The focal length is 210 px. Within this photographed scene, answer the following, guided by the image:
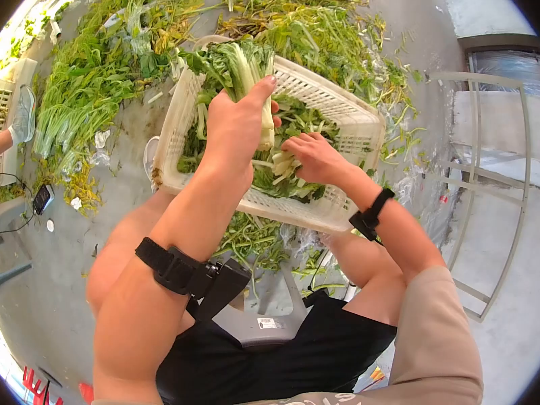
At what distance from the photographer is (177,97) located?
0.353 m

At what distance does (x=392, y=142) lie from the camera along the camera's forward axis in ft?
2.956

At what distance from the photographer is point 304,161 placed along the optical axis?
423mm

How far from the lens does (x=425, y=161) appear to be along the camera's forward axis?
1.009 m

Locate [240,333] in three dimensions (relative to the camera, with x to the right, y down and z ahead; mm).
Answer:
(-66, 292, 394)

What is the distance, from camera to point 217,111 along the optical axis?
192 millimetres

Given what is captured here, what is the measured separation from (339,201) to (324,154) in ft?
0.872

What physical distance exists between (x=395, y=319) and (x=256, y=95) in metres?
0.440

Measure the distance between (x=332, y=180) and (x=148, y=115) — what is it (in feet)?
2.091

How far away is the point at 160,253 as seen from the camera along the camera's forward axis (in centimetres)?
15.2

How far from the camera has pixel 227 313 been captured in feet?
1.419

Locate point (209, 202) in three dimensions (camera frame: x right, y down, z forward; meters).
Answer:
(-0.051, 0.000, 0.169)

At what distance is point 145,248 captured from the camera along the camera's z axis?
15.7 cm

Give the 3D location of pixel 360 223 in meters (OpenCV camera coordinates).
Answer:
(0.185, 0.042, 0.394)

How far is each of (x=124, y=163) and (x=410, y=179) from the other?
4.467 feet

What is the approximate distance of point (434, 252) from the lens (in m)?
0.261

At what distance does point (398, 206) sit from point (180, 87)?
478 millimetres
